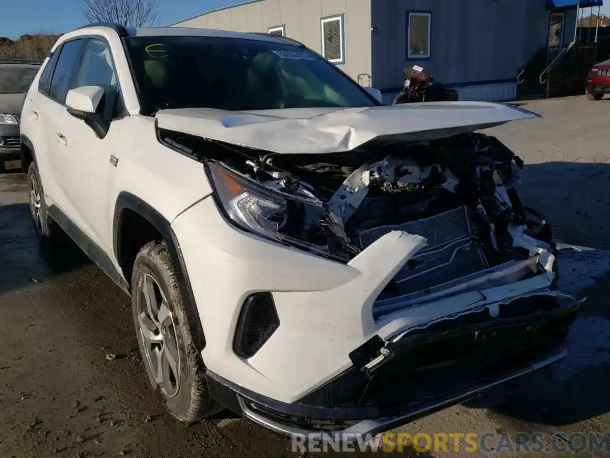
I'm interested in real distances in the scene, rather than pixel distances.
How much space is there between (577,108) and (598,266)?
1226cm

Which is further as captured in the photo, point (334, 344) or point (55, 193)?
point (55, 193)

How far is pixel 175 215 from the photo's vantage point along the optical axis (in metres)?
2.22

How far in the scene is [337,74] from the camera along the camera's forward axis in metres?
4.03

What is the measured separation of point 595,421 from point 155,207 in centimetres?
232

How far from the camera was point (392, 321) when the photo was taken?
1.97 meters

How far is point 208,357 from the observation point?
2.16 metres

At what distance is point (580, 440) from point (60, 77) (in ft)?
14.2

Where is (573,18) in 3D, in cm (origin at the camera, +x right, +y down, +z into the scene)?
(1011, -793, 2060)

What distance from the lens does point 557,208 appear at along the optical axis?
5.95 metres

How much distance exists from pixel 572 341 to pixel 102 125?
10.1 ft

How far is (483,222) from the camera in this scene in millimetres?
2755

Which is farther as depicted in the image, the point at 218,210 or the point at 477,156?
the point at 477,156

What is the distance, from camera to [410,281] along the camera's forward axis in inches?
93.9

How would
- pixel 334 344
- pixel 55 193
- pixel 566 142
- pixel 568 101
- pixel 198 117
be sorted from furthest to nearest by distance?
pixel 568 101 > pixel 566 142 > pixel 55 193 > pixel 198 117 > pixel 334 344

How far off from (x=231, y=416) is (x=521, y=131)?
10.3 m

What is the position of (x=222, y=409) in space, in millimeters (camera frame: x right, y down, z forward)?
(-370, 809, 2443)

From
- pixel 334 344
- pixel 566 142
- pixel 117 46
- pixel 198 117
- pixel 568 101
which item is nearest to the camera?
pixel 334 344

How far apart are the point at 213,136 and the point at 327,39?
14950mm

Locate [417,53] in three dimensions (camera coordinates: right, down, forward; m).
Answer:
(3.34, -5.20, 16.15)

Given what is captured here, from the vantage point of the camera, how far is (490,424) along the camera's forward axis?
2675 mm

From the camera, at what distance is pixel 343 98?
148 inches

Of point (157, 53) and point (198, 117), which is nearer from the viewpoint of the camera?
point (198, 117)
